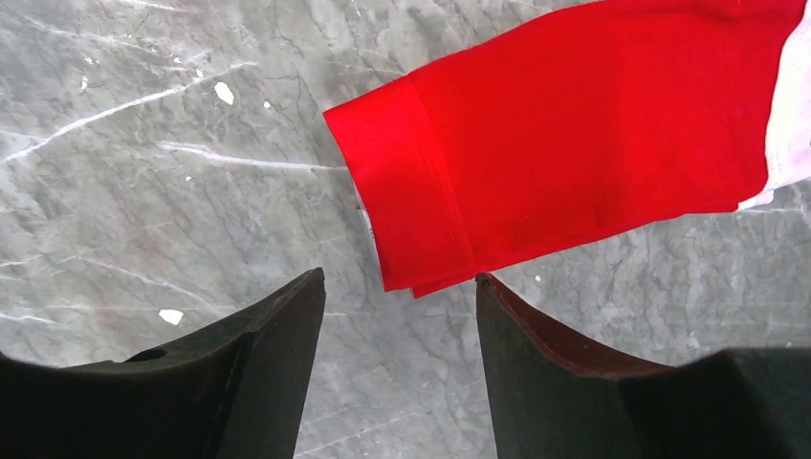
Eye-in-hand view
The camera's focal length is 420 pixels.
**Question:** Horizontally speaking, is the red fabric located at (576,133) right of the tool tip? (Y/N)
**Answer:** Y.

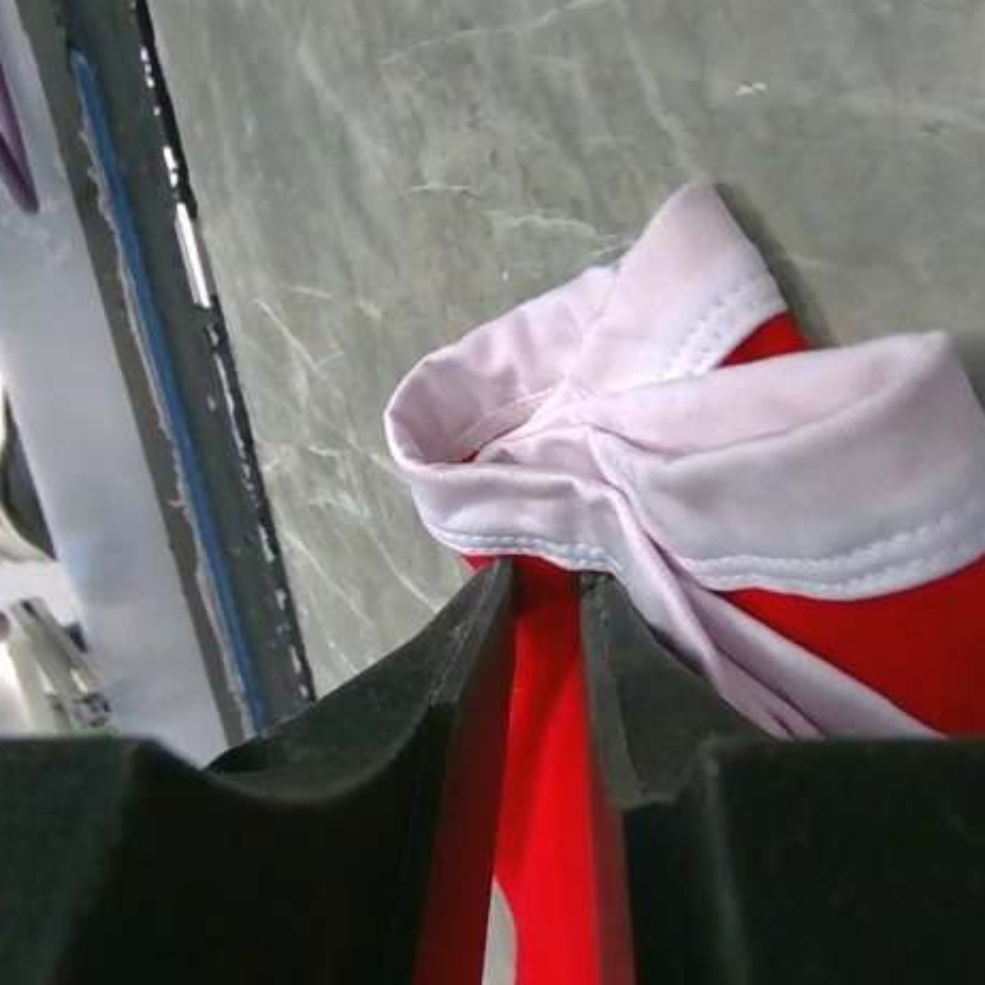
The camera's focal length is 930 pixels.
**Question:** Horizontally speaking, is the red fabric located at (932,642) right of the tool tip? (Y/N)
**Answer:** Y.

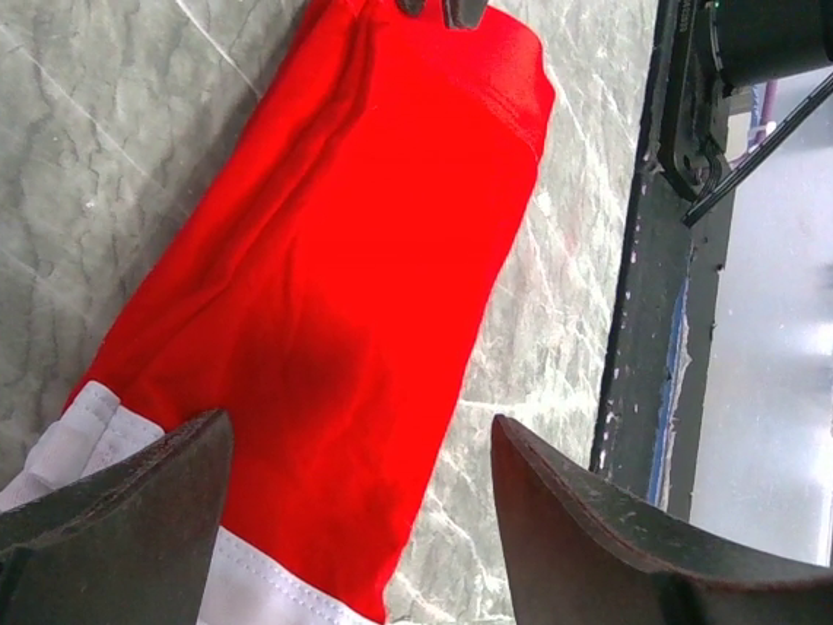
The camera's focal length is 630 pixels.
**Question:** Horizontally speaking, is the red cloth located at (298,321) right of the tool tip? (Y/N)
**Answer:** N.

